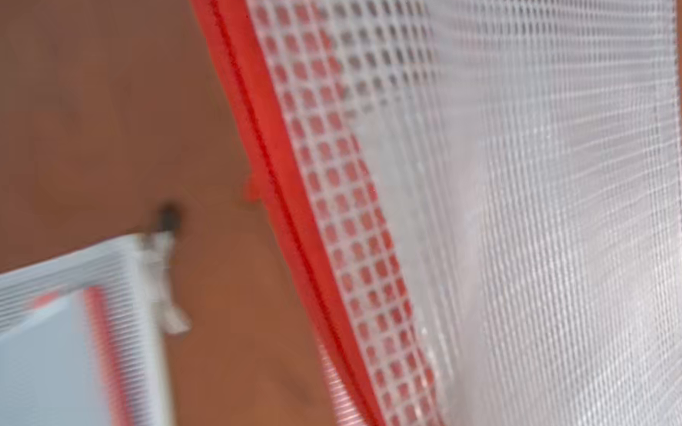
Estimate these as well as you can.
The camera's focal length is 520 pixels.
[request] Compare the depth of the surface at (x=21, y=58) and the surface at (x=95, y=334); which is closer to the camera? Answer in a sentence.
[reply] Of the surface at (x=21, y=58) and the surface at (x=95, y=334), the shallower in depth is the surface at (x=95, y=334).
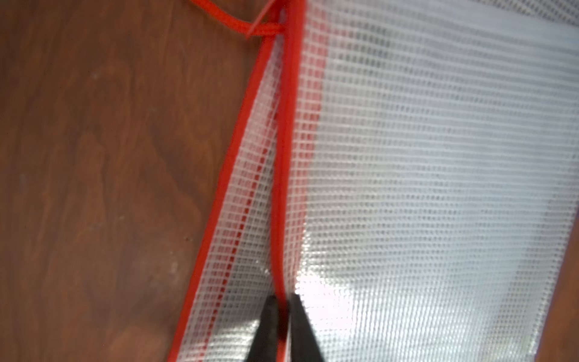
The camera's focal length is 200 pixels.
[request] Compare the depth of the surface at (x=462, y=102) and the surface at (x=419, y=340); which is closer to the camera? Answer in a sentence.
[reply] Of the surface at (x=462, y=102) and the surface at (x=419, y=340), the shallower in depth is the surface at (x=462, y=102).
